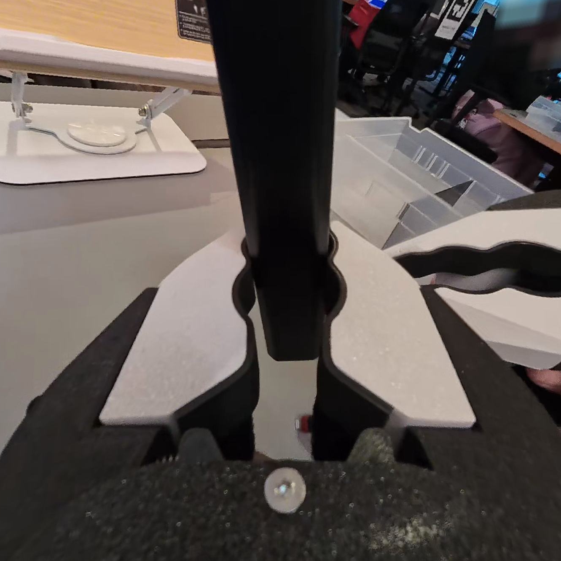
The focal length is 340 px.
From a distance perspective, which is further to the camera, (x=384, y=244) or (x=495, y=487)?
(x=384, y=244)

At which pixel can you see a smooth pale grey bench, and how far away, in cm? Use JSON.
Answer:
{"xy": [17, 287], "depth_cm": 25.5}

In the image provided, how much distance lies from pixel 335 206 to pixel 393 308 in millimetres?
382

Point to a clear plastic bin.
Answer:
[411,173]

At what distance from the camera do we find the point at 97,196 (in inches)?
13.54

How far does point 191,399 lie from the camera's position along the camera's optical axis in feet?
0.223

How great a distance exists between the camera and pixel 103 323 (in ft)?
0.842

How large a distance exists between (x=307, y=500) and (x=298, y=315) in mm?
70

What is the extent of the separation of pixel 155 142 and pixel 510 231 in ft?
1.401

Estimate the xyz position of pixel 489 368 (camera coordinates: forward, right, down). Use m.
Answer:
(0.072, 0.044, 0.018)

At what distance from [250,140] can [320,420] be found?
0.218 metres

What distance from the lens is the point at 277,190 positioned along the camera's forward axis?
8.1 centimetres

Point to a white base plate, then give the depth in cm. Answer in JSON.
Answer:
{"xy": [83, 147], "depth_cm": 37.6}

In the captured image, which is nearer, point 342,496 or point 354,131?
point 342,496

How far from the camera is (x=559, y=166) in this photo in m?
1.459

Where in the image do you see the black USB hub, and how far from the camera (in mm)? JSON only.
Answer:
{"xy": [271, 68], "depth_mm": 60}

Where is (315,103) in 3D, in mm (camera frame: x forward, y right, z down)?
(65, 7, -36)

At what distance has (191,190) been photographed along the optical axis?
1.293ft

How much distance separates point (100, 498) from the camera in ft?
0.170

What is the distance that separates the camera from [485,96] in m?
1.665

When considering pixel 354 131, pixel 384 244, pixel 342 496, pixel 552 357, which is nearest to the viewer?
pixel 342 496
